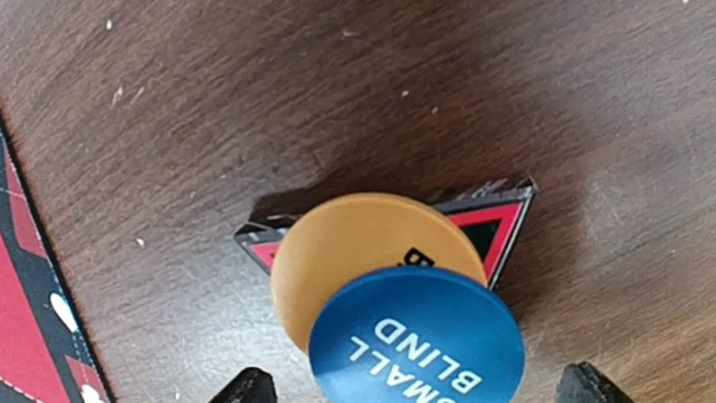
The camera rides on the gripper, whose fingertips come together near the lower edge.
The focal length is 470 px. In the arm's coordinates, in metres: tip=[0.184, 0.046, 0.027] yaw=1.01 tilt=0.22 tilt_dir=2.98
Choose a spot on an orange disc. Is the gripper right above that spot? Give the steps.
Orange disc: pixel (352, 236)
Spot straight below the gripper: (417, 393)
Error right in the picture ~ -0.013 m
Error up in the picture ~ 0.034 m
Picture right, in the arm's axes = (cos(yaw), sin(yaw)) = (cos(1.01), sin(1.01)) = (0.532, 0.847)
Picture up, in the arm's axes = (-sin(yaw), cos(yaw)) = (-0.847, 0.532)
Move = error right * picture right + error up * picture up = -0.013 * (0.532, 0.847) + 0.034 * (-0.847, 0.532) = (-0.036, 0.007) m
Target = tip + move = (0.184, 0.046) + (-0.036, 0.007) = (0.148, 0.053) m
Distance to move = sqrt((-0.036)**2 + 0.007**2) = 0.037 m
Lined up (within 0.02 m)? 0.037 >= 0.02, so no
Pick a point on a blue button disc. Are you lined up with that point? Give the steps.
Blue button disc: pixel (417, 352)
Spot straight below the gripper: (417, 393)
Error right in the picture ~ 0.000 m
Error up in the picture ~ 0.011 m
Picture right, in the arm's axes = (cos(yaw), sin(yaw)) = (cos(1.01), sin(1.01)) = (0.532, 0.847)
Picture up, in the arm's axes = (-sin(yaw), cos(yaw)) = (-0.847, 0.532)
Move = error right * picture right + error up * picture up = 0.000 * (0.532, 0.847) + 0.011 * (-0.847, 0.532) = (-0.009, 0.006) m
Target = tip + move = (0.184, 0.046) + (-0.009, 0.006) = (0.175, 0.052) m
Distance to move = sqrt((-0.009)**2 + 0.006**2) = 0.011 m
Lined up (within 0.02 m)? 0.011 < 0.02, so yes
